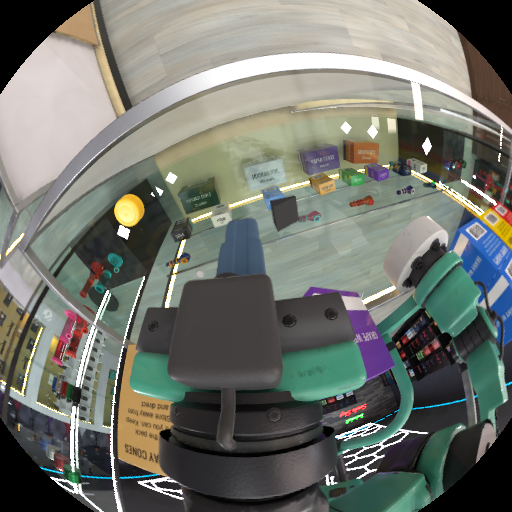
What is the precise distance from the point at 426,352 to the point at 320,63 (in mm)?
6128

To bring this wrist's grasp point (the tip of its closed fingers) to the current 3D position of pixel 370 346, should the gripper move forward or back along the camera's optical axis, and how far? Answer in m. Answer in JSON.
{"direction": "forward", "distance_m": 0.080}

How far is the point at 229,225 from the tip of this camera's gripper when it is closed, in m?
0.014

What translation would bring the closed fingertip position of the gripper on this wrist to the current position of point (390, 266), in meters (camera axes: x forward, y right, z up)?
(0.121, 0.234, -0.036)

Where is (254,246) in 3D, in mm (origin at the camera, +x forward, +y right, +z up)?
(96, -1, 5)

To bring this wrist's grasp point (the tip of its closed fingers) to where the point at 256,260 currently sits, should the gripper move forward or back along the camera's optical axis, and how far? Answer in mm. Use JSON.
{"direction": "back", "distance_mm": 38}

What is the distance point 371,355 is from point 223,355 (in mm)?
262

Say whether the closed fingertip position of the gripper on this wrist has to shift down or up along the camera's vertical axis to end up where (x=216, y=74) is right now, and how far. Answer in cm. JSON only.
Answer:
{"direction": "up", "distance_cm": 12.7}

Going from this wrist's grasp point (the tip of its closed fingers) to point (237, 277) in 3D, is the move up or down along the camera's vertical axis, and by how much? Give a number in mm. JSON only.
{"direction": "down", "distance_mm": 24}

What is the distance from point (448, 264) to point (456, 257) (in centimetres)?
2.6

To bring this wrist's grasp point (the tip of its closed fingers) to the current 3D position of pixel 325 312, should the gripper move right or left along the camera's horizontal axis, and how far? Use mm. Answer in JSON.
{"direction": "right", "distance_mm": 32}

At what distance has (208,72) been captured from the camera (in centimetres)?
8.9

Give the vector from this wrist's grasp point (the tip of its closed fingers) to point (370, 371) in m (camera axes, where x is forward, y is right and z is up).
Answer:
(0.045, 0.158, -0.169)

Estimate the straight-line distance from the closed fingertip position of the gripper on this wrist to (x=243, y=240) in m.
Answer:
0.026

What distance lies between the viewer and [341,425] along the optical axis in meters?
4.967

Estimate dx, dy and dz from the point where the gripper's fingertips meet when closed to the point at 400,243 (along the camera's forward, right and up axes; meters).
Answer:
(0.097, 0.236, 0.001)

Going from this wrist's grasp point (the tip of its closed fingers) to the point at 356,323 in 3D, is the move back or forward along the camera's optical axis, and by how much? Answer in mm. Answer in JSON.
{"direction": "forward", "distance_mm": 111}

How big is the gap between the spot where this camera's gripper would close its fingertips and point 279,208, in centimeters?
5.7

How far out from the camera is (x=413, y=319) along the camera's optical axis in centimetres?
391.9

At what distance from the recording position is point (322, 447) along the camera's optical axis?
0.024 meters
